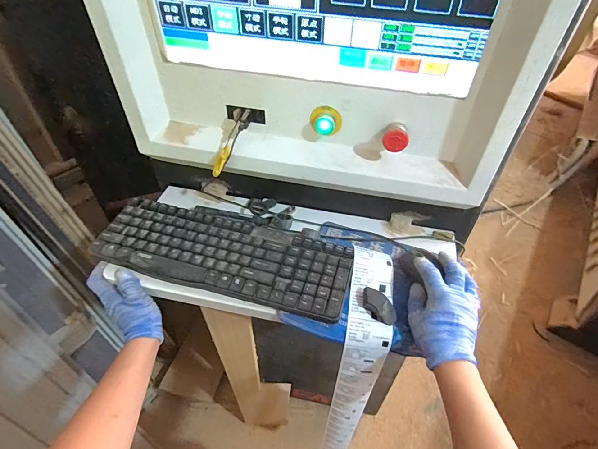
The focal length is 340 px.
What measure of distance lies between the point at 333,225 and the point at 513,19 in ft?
1.237

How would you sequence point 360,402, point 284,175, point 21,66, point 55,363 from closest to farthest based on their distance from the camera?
point 284,175, point 360,402, point 55,363, point 21,66

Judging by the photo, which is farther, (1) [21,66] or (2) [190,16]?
(1) [21,66]

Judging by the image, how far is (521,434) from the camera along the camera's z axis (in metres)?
1.331

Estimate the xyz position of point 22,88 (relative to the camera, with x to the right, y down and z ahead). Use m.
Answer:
(-1.109, -0.549, 1.433)

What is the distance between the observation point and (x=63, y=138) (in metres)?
1.409

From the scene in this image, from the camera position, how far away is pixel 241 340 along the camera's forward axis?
0.670 m

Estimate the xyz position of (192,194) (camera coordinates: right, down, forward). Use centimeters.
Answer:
(-20.8, -6.0, 68.0)

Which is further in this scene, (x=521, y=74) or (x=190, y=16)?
(x=190, y=16)

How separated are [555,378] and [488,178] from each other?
156.7 cm

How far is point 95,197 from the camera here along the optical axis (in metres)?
1.570

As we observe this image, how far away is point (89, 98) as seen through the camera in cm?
140.5

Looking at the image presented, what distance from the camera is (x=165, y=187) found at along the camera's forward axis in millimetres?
685

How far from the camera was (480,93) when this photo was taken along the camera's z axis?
16.74 inches

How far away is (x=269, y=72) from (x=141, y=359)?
1.439 ft

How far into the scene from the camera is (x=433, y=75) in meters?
0.424

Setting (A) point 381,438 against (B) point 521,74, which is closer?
(B) point 521,74

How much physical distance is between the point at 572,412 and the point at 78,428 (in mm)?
1838

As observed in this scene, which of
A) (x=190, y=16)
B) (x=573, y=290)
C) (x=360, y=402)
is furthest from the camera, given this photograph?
(x=573, y=290)

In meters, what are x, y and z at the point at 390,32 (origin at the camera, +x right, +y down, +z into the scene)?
(0.111, -0.231, 0.403)

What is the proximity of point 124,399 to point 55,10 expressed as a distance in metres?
1.388

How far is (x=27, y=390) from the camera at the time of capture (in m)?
0.836

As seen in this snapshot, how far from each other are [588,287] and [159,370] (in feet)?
6.557
